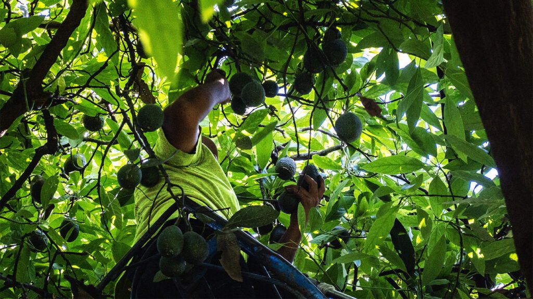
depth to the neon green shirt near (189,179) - 2.88 m
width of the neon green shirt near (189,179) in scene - 0.40 m
